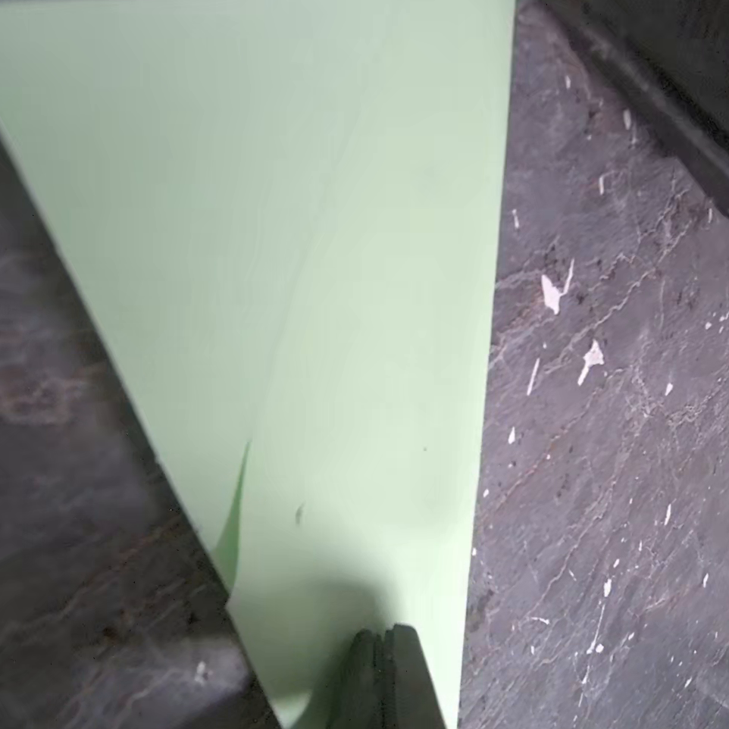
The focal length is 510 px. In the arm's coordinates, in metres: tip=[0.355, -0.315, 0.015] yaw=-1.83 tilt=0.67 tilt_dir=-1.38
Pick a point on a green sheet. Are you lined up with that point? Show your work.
Green sheet: pixel (257, 142)
Spot straight below the gripper: (367, 652)
Offset right in the image ~ -0.020 m
Offset up in the image ~ 0.083 m
Image right, in the arm's axes = (cos(yaw), sin(yaw)) = (cos(-1.83), sin(-1.83)) = (-0.256, -0.967)
Image up, in the arm's axes = (-sin(yaw), cos(yaw)) = (0.967, -0.256)
Move = offset right * image right + offset up * image up = -0.020 * (-0.256, -0.967) + 0.083 * (0.967, -0.256) = (0.085, -0.002) m
Goal = tip + move = (0.355, -0.315) + (0.085, -0.002) = (0.440, -0.317) m
Length of the move = sqrt(0.085**2 + (-0.002)**2) = 0.085 m
Lined up (within 0.02 m)? 0.085 >= 0.02, so no
